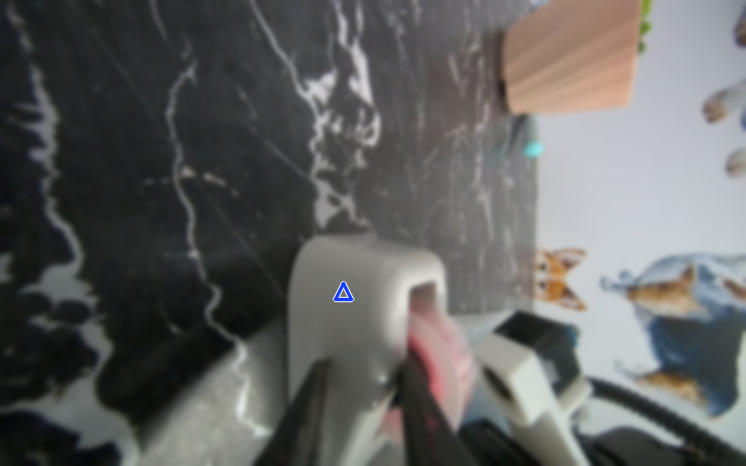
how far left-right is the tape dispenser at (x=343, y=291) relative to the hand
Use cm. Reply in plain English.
0.8 cm left to line up with the tape dispenser at (x=343, y=291).
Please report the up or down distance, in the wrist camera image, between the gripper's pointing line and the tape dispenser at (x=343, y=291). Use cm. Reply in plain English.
Move 2.7 cm up.
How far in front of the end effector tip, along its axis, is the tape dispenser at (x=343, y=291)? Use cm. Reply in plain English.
Roughly 1.2 cm ahead of the tips.
